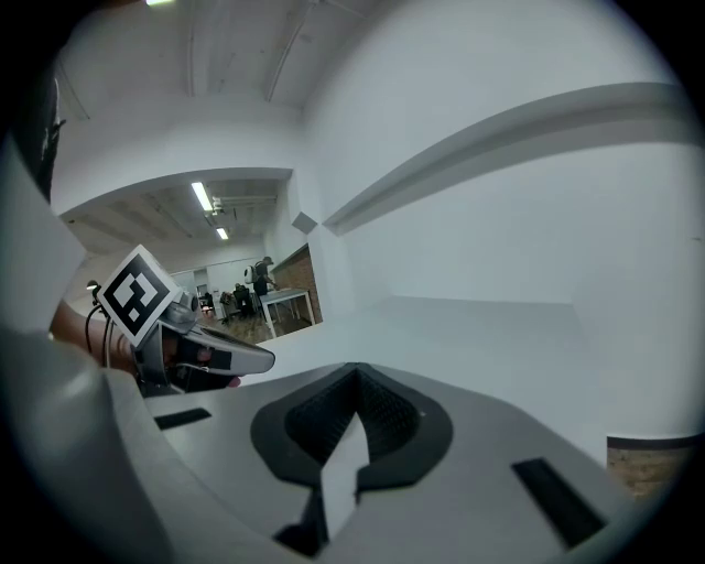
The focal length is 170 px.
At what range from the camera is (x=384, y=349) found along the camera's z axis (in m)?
0.52

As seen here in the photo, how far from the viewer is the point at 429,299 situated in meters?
0.95

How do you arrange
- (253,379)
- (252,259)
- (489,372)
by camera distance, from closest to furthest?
1. (489,372)
2. (253,379)
3. (252,259)

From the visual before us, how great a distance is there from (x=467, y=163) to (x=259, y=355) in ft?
3.25

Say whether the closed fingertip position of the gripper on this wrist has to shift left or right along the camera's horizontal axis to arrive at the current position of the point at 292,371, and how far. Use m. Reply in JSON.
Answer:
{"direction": "left", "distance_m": 0.189}

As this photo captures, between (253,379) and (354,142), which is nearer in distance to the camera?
(253,379)

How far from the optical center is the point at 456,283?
809mm

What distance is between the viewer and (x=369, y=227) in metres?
1.27

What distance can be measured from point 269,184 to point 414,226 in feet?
11.95

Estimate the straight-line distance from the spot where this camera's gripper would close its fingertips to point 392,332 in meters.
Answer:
0.56

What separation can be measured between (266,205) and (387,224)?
12.566 ft

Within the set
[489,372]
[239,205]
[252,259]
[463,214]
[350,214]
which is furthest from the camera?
[252,259]

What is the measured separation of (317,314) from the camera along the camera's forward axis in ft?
9.34

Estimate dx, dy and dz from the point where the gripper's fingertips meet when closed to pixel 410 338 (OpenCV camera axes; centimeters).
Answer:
(19.8, 14.4, 44.4)

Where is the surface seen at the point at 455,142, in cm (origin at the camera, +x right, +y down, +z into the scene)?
(43.9, -61.6, 53.6)

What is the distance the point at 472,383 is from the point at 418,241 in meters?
0.82

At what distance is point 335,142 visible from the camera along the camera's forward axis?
1130 mm

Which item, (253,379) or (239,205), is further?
(239,205)

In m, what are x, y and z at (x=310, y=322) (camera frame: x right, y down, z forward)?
(-0.945, 0.825, 3.342)

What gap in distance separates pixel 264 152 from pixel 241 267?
17.109 ft

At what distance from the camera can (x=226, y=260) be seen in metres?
5.07

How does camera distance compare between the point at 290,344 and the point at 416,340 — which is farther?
the point at 290,344

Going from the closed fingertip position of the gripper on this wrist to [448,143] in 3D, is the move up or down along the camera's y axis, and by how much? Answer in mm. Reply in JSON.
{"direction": "up", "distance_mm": 668}

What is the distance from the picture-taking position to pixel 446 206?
74.8 centimetres

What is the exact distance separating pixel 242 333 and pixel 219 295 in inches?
106.75

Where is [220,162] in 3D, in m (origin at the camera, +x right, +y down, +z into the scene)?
(-1.300, -1.161, 1.131)

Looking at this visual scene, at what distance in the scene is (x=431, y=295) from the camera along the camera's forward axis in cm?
96.0
